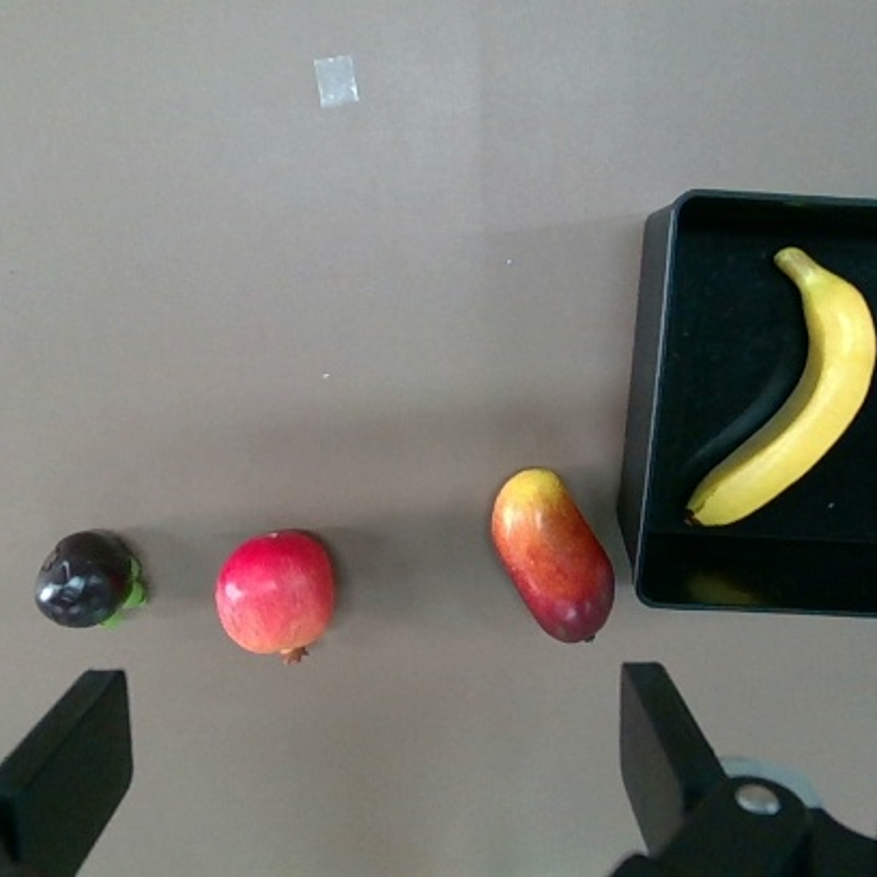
1. Suppose a check flags an error unless the banana sits right of the gripper from the camera's view. Would the check pass?
Yes.
2. To put the banana dead centre, is aiming the camera a bit more to the left the correct fix?
No.
